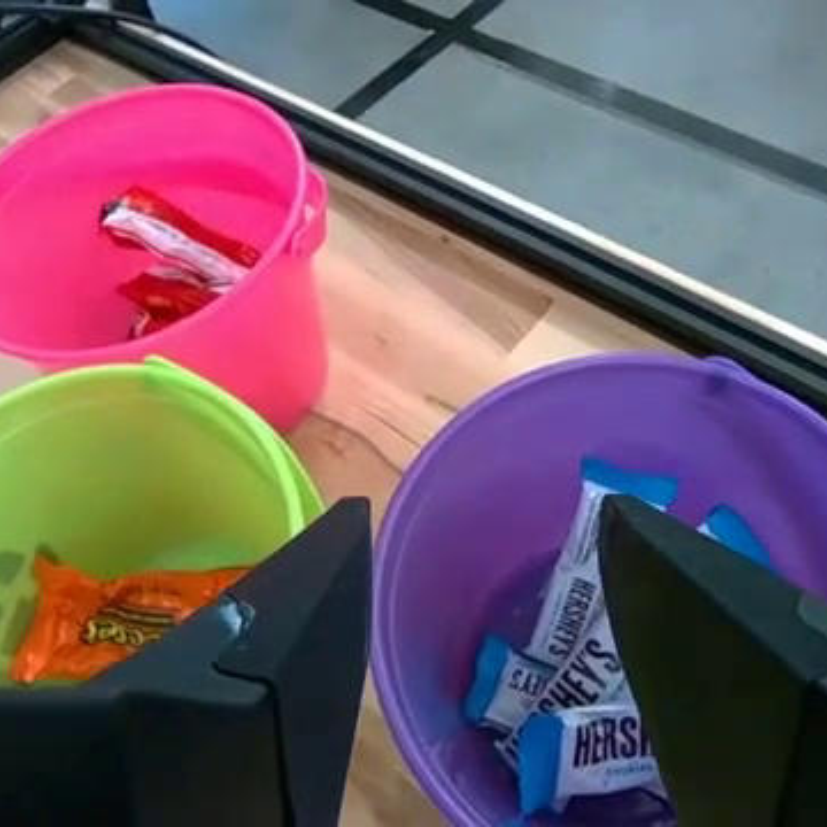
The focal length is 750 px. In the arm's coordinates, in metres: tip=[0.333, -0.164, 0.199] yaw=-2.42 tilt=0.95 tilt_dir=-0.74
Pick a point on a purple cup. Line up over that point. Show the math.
Purple cup: pixel (681, 416)
Where the gripper would land: (541, 728)
Offset right in the picture ≈ 0.053 m
Offset up in the picture ≈ 0.086 m
Picture right, in the arm's axes = (cos(yaw), sin(yaw)) = (cos(-2.42), sin(-2.42)) = (-0.751, -0.661)
Picture up, in the arm's axes = (-sin(yaw), cos(yaw)) = (0.661, -0.751)
Move = offset right · picture right + offset up · picture up = 0.053 · (-0.751, -0.661) + 0.086 · (0.661, -0.751) = (0.017, -0.100) m
New position = tip + move = (0.333, -0.164) + (0.017, -0.100) = (0.350, -0.264) m
Length of the move = √(0.017² + (-0.100)²) = 0.101 m
Lined up to begin with (within 0.02 m)? 0.101 ≥ 0.02, so no
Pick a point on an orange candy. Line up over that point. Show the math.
Orange candy: pixel (99, 619)
Where the gripper would land: (541, 728)
Offset right in the picture ≈ -0.165 m
Offset up in the picture ≈ 0.045 m
Picture right, in the arm's axes = (cos(yaw), sin(yaw)) = (cos(-2.42), sin(-2.42)) = (-0.751, -0.661)
Picture up, in the arm's axes = (-sin(yaw), cos(yaw)) = (0.661, -0.751)
Move = offset right · picture right + offset up · picture up = -0.165 · (-0.751, -0.661) + 0.045 · (0.661, -0.751) = (0.154, 0.075) m
New position = tip + move = (0.333, -0.164) + (0.154, 0.075) = (0.487, -0.089) m
Length of the move = √(0.154² + 0.075²) = 0.171 m
Lined up to begin with (within 0.02 m)? 0.171 ≥ 0.02, so no
